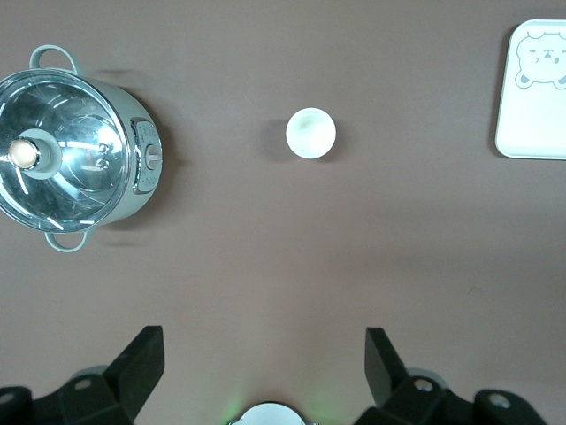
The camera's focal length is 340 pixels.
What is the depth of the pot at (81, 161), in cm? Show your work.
Real size ~ 25.9 cm
Edges: (17, 220), (113, 85)
Size in pixels = sqrt((113 - 17)**2 + (220 - 85)**2) = 166 px
Depth = focal length * real size / size in pixels = 340 * 25.9 / 166 = 53.0 cm
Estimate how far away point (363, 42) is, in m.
0.582
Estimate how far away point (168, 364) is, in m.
0.706
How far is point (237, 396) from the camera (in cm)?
71.1
